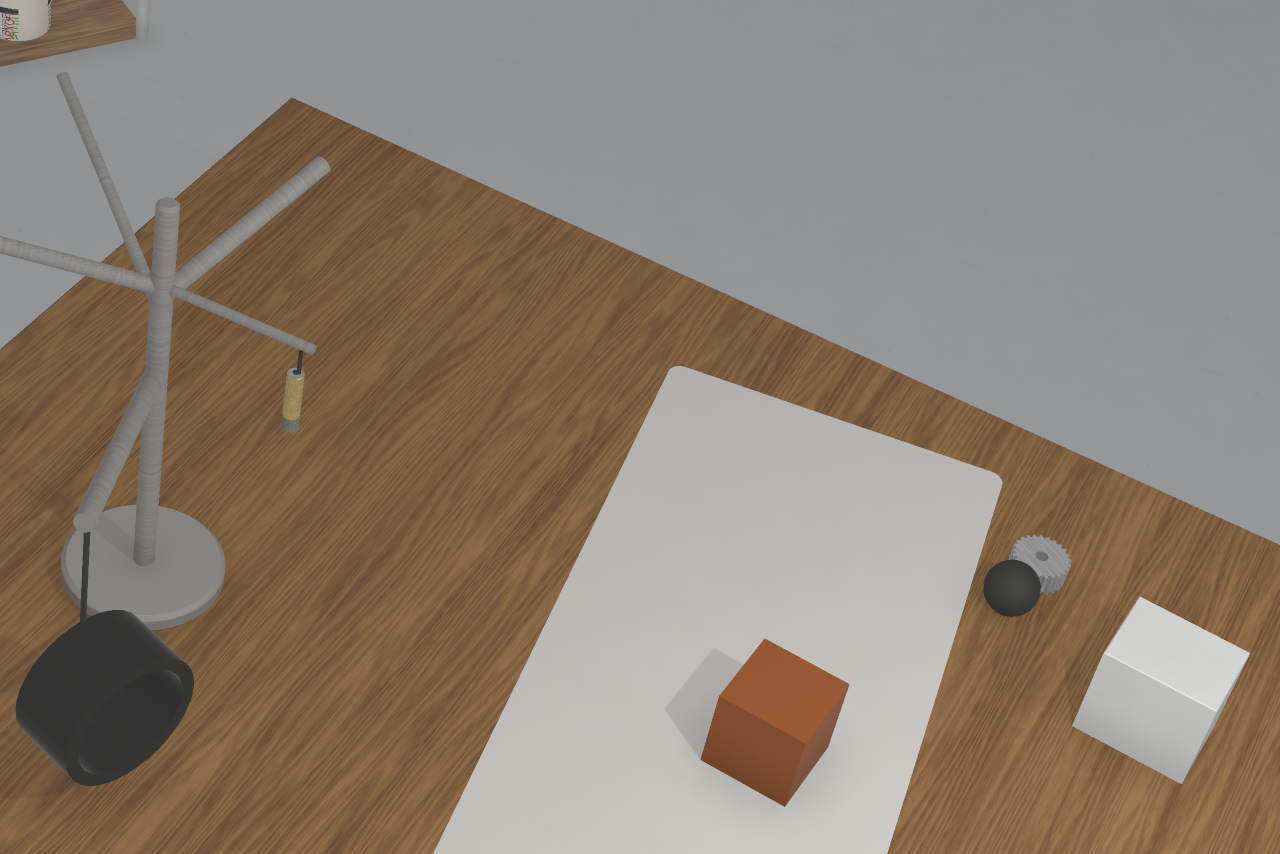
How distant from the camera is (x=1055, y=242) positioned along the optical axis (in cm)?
349.8

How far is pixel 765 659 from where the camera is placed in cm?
168.1

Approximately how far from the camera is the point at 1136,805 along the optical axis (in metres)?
1.729

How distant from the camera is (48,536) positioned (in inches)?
68.35

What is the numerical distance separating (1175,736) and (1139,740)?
2.7cm

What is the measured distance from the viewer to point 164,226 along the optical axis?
152.2cm

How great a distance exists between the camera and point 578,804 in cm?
164.8

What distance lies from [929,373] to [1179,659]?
1.539m

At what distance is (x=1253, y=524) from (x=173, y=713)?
1879 millimetres

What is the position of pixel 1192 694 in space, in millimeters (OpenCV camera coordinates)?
(359, 174, 1707)

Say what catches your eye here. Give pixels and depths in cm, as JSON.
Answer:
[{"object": "cube", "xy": [774, 722], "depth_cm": 164.2}, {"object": "ball", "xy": [1012, 588], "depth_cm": 181.1}]

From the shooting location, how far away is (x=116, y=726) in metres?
1.579

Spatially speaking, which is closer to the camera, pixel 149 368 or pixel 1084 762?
pixel 149 368

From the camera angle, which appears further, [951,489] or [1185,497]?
[1185,497]

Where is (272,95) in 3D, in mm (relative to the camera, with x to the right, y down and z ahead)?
(-481, -434, 3435)

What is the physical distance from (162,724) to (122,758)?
0.031 m

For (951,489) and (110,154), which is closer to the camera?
(951,489)

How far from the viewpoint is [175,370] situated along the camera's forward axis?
6.150 feet
